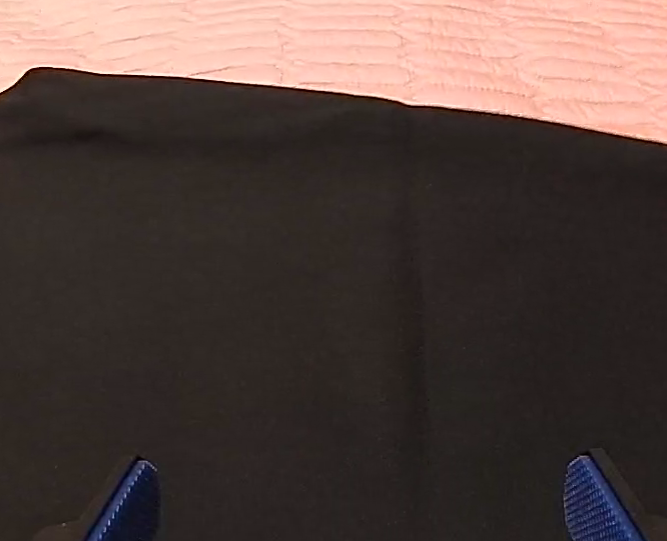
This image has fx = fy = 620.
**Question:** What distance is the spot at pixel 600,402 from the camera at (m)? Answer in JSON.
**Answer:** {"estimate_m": 0.180}

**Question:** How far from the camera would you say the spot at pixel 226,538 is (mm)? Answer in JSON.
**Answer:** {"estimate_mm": 157}

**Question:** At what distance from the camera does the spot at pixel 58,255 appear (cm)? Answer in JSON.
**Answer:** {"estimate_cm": 22.0}

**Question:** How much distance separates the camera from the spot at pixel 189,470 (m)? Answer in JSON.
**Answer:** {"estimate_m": 0.170}

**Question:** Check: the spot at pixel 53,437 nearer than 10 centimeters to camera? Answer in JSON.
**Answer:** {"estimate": false}

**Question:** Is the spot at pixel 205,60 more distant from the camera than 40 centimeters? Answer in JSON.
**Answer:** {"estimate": false}

